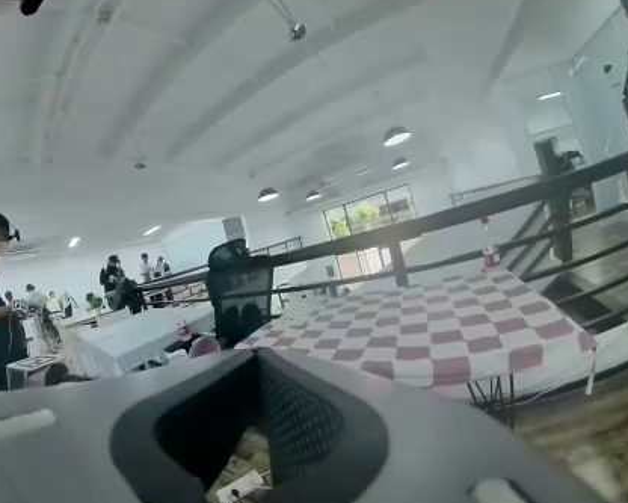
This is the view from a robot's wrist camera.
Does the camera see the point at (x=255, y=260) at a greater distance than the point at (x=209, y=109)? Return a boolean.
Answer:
False
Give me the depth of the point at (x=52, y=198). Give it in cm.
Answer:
That's 258 centimeters.
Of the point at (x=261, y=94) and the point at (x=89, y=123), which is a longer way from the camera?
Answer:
It's the point at (x=261, y=94).
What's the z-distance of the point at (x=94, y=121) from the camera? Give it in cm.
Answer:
I'd say 221 centimeters.
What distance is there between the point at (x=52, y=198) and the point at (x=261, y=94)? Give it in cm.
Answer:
The distance is about 470 centimeters.
